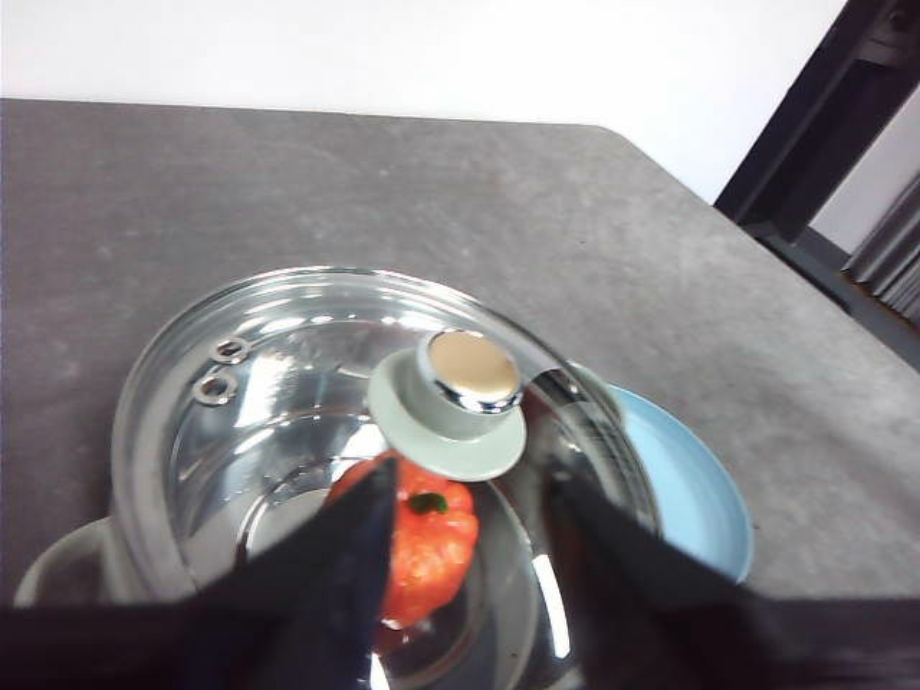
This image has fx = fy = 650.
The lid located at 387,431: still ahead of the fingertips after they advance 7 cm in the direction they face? Yes.
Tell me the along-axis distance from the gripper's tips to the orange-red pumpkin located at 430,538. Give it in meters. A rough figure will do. About 0.13 m.
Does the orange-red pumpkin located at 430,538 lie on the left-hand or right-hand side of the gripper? Pretty sure it's left.
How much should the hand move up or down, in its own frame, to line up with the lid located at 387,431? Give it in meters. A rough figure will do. It's 0.05 m down in the gripper's frame.
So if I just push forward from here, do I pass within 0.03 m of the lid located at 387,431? No.
